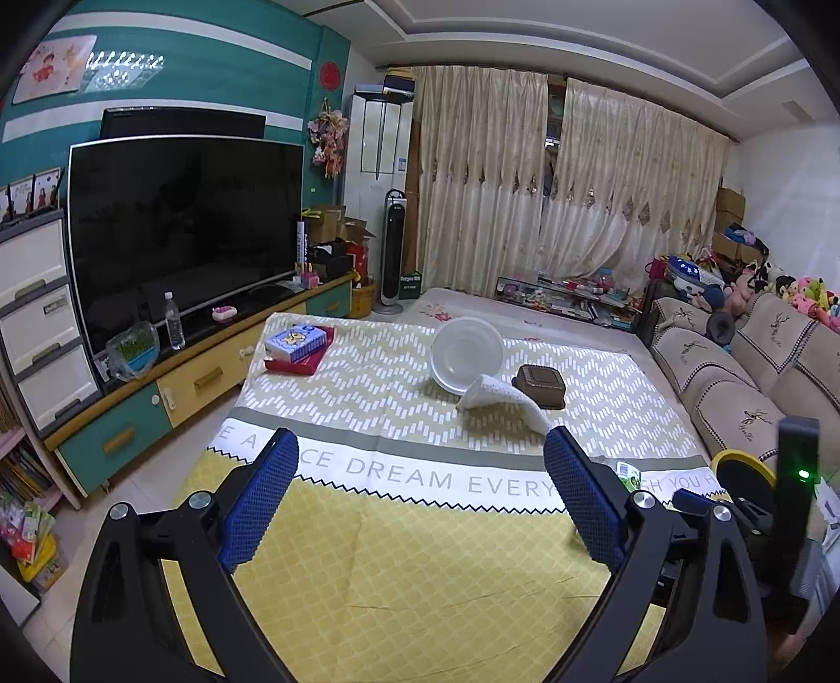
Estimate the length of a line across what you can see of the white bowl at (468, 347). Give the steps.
True size ≈ 9.3 cm
Edges: (432, 371), (498, 332)
Size in pixels = sqrt((498 - 432)^2 + (371 - 332)^2) = 77 px
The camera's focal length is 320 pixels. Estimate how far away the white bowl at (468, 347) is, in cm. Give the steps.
Distance = focal length * true size / size in pixels = 320 * 9.3 / 77 = 38.6 cm
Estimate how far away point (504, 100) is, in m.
2.148
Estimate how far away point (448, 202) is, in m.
2.720
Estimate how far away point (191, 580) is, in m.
0.039
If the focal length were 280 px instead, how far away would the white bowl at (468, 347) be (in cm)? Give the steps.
Distance = focal length * true size / size in pixels = 280 * 9.3 / 77 = 33.8 cm
